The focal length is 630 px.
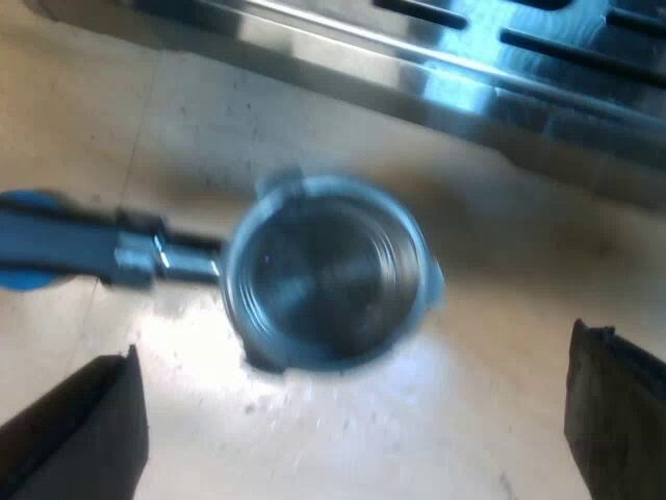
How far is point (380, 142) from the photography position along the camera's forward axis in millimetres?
295

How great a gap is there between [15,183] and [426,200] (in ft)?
0.688

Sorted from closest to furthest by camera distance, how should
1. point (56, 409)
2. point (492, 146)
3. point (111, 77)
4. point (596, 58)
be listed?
point (56, 409) < point (596, 58) < point (492, 146) < point (111, 77)

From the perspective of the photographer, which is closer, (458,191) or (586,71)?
(586,71)

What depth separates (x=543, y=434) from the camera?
28.8 cm

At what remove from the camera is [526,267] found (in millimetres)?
286

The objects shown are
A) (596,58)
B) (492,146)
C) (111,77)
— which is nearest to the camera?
(596,58)

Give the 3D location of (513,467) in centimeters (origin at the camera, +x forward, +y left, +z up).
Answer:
(29.1, -7.8, -9.3)

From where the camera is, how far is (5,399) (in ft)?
1.096

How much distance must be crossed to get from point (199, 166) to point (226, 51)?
6.5 centimetres

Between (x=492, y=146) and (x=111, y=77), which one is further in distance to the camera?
(x=111, y=77)

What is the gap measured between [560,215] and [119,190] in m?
0.211

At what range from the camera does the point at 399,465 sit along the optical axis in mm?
299

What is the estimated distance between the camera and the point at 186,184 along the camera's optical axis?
312 mm

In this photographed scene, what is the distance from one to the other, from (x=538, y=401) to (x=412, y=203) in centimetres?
10.6

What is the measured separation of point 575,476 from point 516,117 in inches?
6.42

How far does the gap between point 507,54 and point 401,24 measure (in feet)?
0.131

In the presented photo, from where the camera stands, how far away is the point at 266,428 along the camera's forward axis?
1.016 ft

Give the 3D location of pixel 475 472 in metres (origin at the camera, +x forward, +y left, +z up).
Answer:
(0.294, -0.061, -0.097)

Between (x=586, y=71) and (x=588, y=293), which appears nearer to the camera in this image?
(x=586, y=71)

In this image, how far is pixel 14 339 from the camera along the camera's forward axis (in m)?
0.332

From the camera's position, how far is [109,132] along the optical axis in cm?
31.8

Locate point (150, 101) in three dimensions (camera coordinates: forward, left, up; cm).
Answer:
(31.4, 9.4, 7.8)
